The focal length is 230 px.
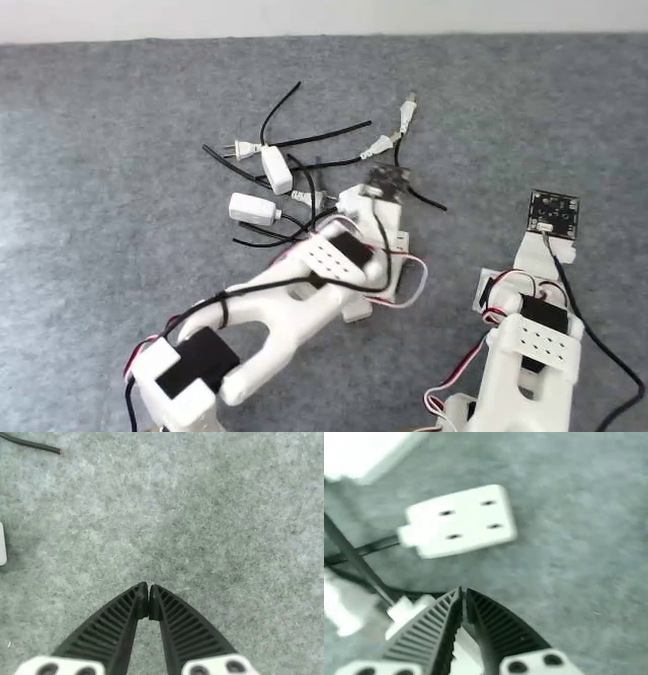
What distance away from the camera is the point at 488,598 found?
114mm

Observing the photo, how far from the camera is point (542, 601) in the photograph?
0.481 feet

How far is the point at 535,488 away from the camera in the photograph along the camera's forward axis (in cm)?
14.1

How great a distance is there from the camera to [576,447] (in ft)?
0.473

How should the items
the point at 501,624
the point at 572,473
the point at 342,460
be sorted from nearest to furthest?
1. the point at 501,624
2. the point at 342,460
3. the point at 572,473

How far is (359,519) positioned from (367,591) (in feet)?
0.132

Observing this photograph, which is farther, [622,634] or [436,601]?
[622,634]

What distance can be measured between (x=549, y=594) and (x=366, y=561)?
0.112 m

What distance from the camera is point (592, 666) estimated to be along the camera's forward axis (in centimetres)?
15.6

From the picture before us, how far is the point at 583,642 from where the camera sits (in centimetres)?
15.3

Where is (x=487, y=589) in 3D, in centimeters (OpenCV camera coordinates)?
(0.1, 2.2, 14.0)

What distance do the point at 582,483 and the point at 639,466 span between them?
0.044 metres

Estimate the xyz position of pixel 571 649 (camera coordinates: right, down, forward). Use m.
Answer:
(0.057, 0.063, 0.152)

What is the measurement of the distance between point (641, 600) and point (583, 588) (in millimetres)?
45

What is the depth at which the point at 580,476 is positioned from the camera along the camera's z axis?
14.6 cm

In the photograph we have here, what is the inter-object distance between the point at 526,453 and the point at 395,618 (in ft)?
0.401

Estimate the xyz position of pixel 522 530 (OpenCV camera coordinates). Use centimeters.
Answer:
(2.3, -1.5, 14.1)

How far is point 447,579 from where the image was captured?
135mm

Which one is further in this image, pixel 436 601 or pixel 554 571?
pixel 554 571

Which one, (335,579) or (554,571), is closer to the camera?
(335,579)

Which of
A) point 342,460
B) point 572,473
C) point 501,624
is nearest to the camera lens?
point 501,624

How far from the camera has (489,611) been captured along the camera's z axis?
106 millimetres
